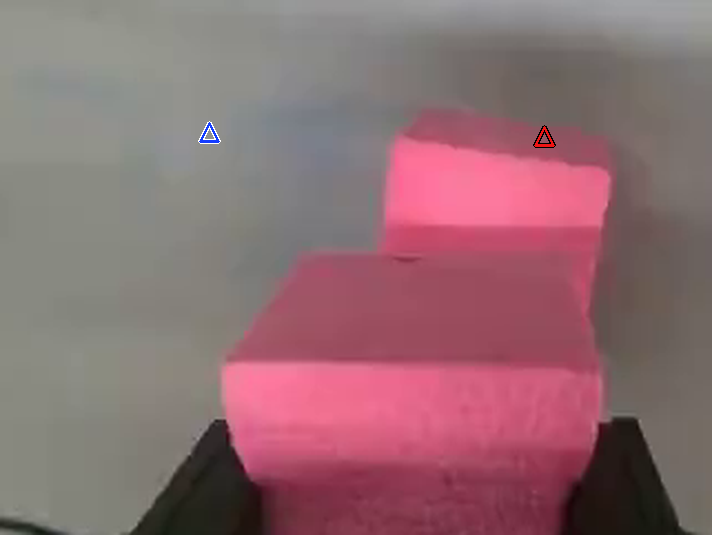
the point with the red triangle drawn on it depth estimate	26.5 centimeters
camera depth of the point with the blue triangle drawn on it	31.1 centimeters
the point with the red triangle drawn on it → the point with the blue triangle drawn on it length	12.0 centimeters
